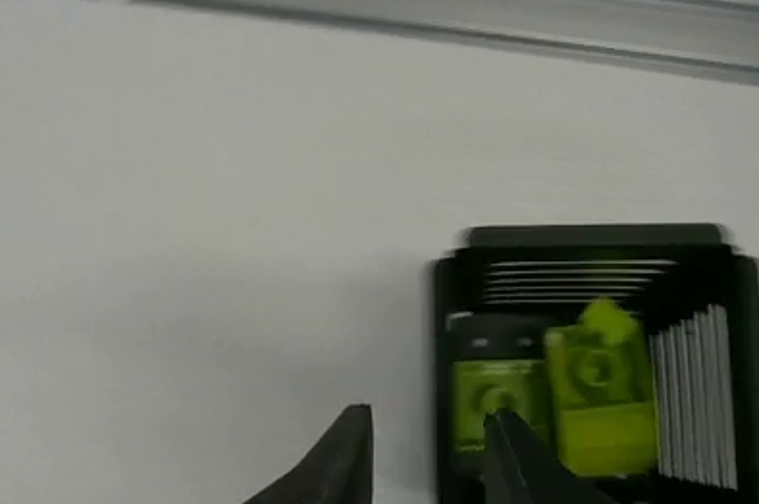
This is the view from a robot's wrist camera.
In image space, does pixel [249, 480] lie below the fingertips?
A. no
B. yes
B.
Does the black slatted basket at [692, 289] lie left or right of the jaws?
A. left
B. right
B.
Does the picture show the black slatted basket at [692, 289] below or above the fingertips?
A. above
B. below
A.
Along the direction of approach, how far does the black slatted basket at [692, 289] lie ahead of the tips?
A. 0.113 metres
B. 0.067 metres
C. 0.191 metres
B.
